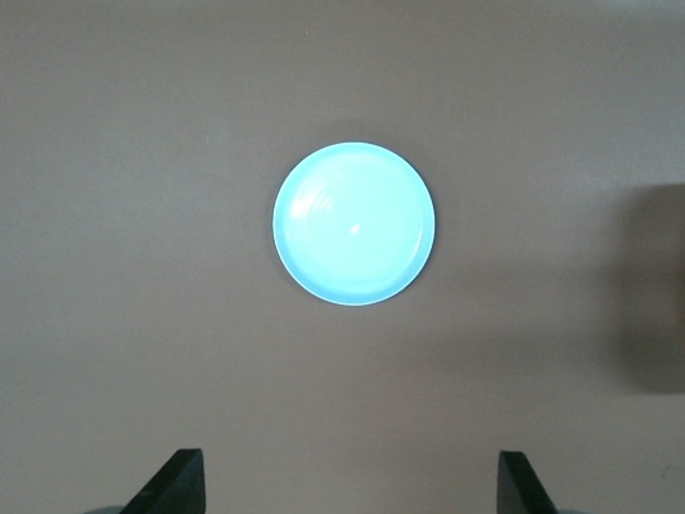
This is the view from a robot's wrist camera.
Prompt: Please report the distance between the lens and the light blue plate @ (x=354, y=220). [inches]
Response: The depth is 22.9 in.

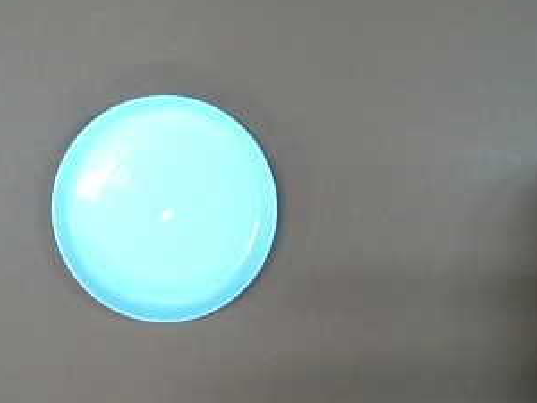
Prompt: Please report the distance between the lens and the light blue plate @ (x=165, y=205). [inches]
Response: The depth is 22.9 in.

